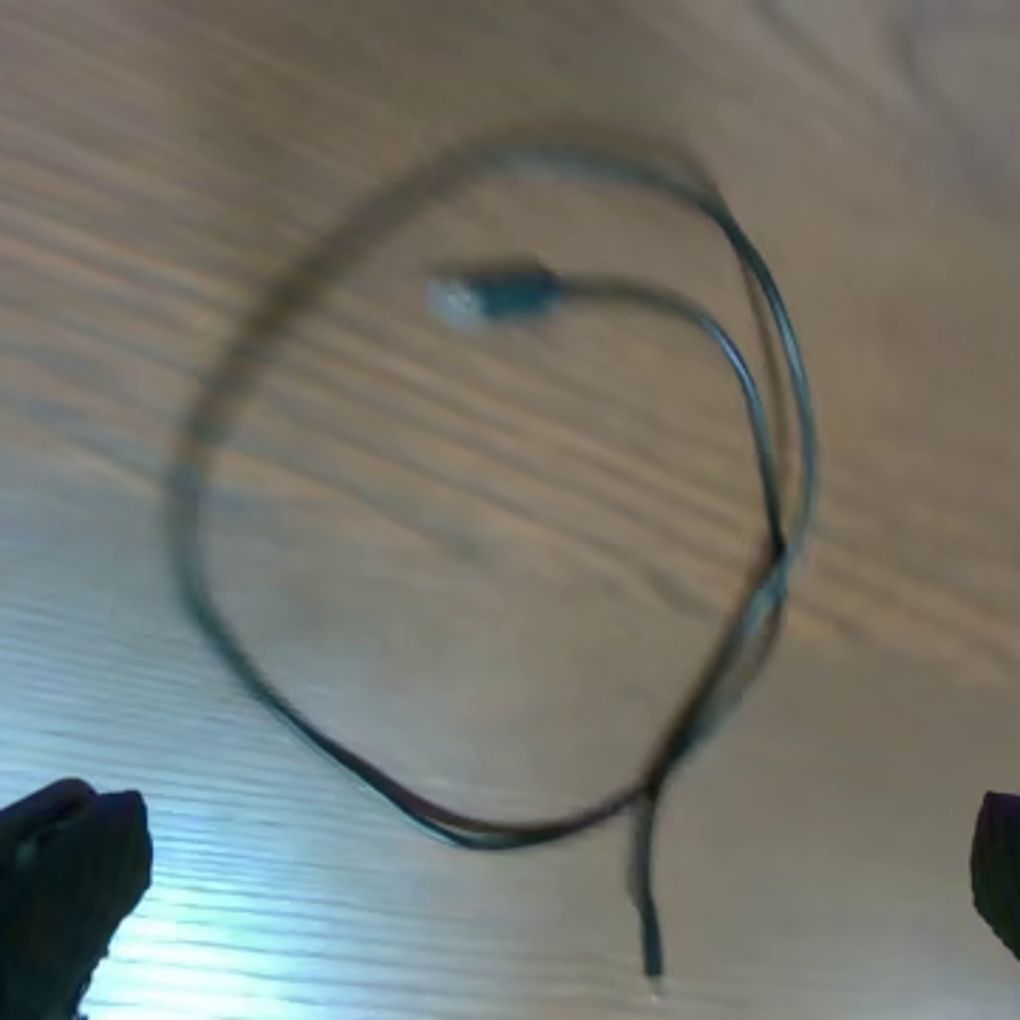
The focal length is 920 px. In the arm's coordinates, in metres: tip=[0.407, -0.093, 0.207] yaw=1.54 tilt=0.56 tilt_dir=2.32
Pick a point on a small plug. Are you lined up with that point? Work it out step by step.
Small plug: at (488, 296)
Going straight down, the gripper lands at: (284, 569)
Offset right in the image ~ 0.067 m
Offset up in the image ~ 0.090 m
Image right, in the arm's axes = (cos(yaw), sin(yaw)) = (cos(1.54), sin(1.54)) = (0.031, 1.000)
Image up, in the arm's axes = (-sin(yaw), cos(yaw)) = (-1.000, 0.031)
Move = offset right * image right + offset up * image up = 0.067 * (0.031, 1.000) + 0.090 * (-1.000, 0.031) = (-0.088, 0.070) m
Target = tip + move = (0.407, -0.093) + (-0.088, 0.070) = (0.319, -0.023) m
Distance to move = sqrt((-0.088)**2 + 0.070**2) = 0.112 m
Lined up (within 0.02 m)? 0.112 >= 0.02, so no
